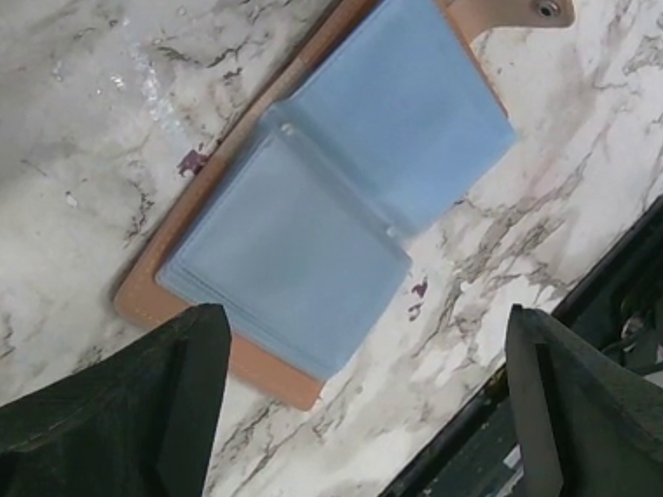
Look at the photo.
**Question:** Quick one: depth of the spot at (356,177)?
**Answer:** 26 cm

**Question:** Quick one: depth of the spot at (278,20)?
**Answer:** 23 cm

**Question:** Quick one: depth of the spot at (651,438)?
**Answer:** 8 cm

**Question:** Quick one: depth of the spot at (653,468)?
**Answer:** 7 cm

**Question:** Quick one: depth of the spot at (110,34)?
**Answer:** 20 cm

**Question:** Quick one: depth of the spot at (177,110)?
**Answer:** 22 cm

